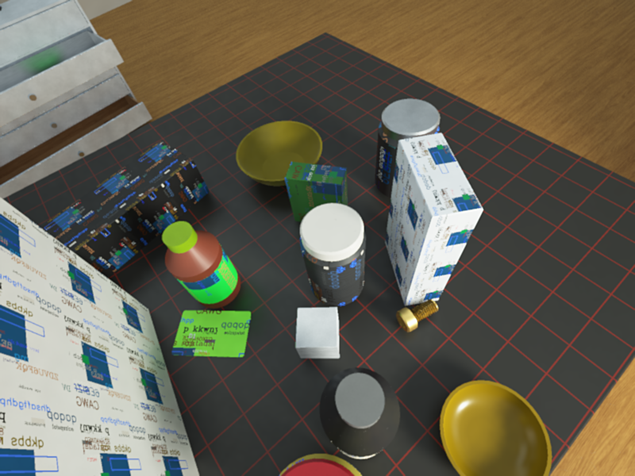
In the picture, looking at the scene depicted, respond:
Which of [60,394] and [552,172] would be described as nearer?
[60,394]

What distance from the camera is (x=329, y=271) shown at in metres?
0.329

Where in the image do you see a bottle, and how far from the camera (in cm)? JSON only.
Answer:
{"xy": [359, 412], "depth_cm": 20.4}

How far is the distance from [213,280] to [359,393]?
219 millimetres

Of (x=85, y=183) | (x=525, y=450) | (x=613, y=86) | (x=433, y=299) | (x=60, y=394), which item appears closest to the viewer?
(x=60, y=394)

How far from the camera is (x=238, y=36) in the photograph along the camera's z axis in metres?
2.300

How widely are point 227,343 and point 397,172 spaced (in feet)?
0.875

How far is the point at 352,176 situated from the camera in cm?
51.9

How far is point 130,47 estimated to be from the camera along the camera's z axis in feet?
7.709

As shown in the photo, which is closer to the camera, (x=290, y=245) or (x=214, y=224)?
(x=290, y=245)

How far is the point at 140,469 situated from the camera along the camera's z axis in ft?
0.786

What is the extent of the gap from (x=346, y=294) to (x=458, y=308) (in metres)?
0.132

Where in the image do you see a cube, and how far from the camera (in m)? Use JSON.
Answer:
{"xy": [317, 332], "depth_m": 0.346}

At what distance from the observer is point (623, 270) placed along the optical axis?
0.396 m

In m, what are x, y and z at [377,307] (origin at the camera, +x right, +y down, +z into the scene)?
(0.071, 0.082, 0.400)

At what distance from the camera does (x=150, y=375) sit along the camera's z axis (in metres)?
0.333

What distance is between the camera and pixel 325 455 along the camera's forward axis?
23.4cm

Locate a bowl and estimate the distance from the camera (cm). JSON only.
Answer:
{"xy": [494, 432], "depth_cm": 31.7}

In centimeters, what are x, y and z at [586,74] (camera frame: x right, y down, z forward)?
(136.7, -83.0, 172.6)

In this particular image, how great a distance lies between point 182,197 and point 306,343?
11.42 inches
